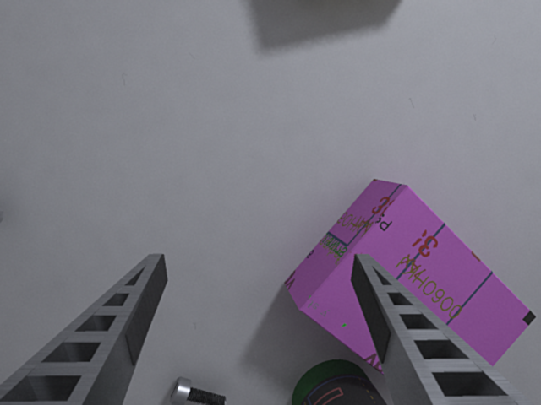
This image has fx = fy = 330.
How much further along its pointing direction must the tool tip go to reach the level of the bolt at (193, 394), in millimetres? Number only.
27

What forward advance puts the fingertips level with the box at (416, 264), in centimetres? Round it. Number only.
4

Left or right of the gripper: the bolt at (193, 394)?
left

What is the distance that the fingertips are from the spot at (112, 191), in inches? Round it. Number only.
4

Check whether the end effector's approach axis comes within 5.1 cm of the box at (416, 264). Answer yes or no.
No

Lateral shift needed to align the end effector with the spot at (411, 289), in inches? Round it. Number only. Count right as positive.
3

